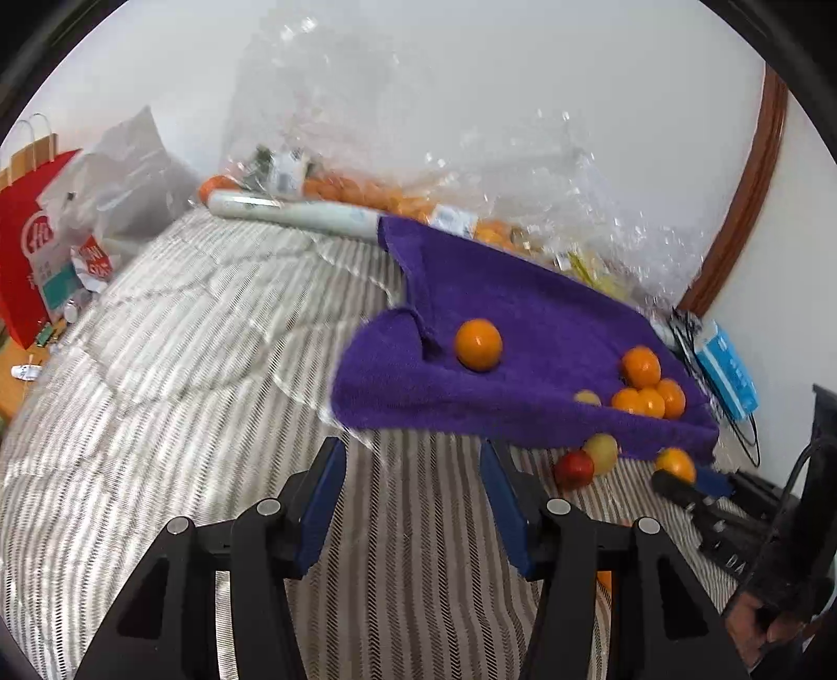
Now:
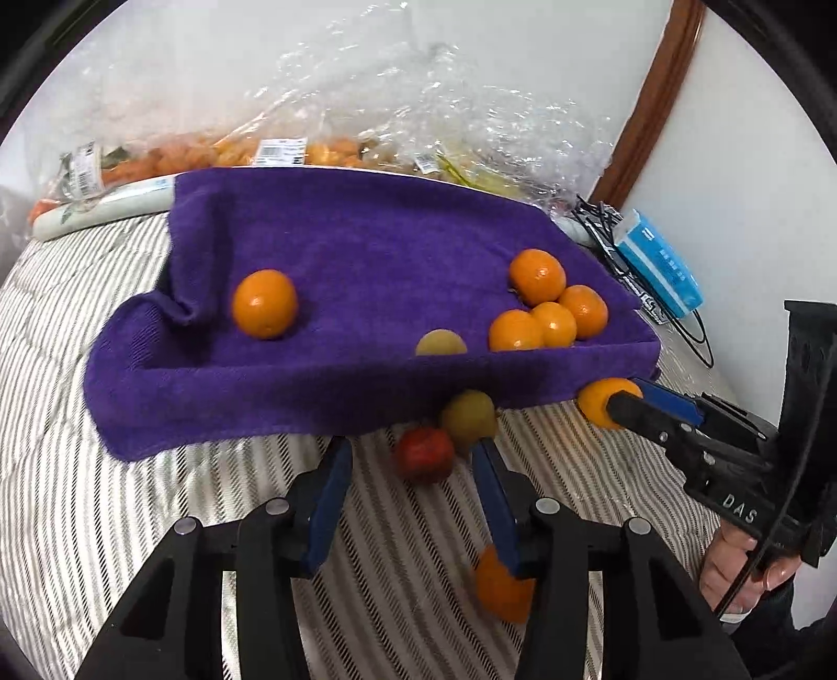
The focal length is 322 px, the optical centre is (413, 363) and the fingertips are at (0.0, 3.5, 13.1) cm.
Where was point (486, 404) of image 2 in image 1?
[614, 445]
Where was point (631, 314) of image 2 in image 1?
[701, 408]
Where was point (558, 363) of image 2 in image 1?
[654, 429]
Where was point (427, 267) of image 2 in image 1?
[565, 347]
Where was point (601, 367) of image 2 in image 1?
[677, 440]
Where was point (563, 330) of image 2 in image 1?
[656, 409]
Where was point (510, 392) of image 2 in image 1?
[622, 443]
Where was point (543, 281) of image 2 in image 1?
[646, 372]
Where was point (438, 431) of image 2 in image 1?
[587, 456]
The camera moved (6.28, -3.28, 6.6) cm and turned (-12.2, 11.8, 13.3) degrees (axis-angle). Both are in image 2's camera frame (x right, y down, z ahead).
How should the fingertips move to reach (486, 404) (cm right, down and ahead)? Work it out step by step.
Match in image 1: (614, 445)
Lens distortion: too large to triangulate
Depth by eye ≈ 13.8 cm
Right of the camera = (x - centre x) * depth / focal length = (486 - 413) * 13.8 / 322 = 3.1 cm
Down from the camera = (y - centre y) * depth / focal length = (404 - 363) * 13.8 / 322 = 1.8 cm
Offset = (right, down, depth) - fingertips = (3.1, 1.8, 13.8) - (0.0, 3.5, 13.1) = (3.1, -1.7, 0.7) cm
Between the fingers? maybe
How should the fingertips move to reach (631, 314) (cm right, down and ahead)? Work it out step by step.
Match in image 1: (701, 408)
Lens distortion: too large to triangulate
Depth by eye ≈ 22.7 cm
Right of the camera ≈ 18.6 cm
Down from the camera ≈ -4.2 cm
Offset = (right, down, depth) - fingertips = (18.6, -4.2, 22.7) - (0.0, 3.5, 13.1) = (18.6, -7.7, 9.6) cm
Between the fingers? no
